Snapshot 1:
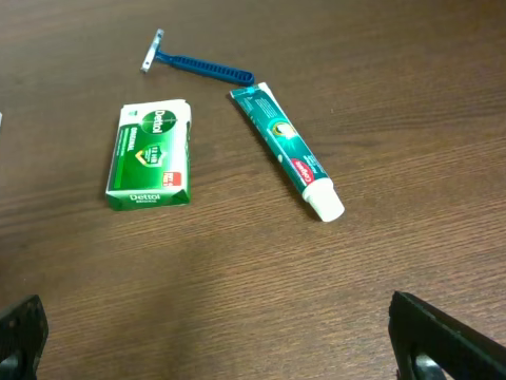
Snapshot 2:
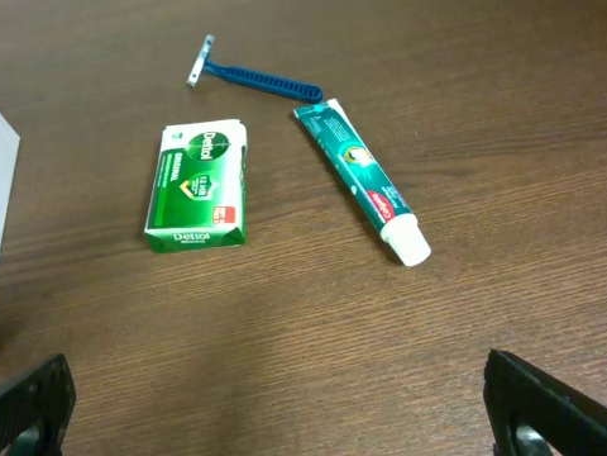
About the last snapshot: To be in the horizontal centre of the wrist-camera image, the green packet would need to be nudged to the right.
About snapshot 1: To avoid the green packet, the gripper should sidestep right.
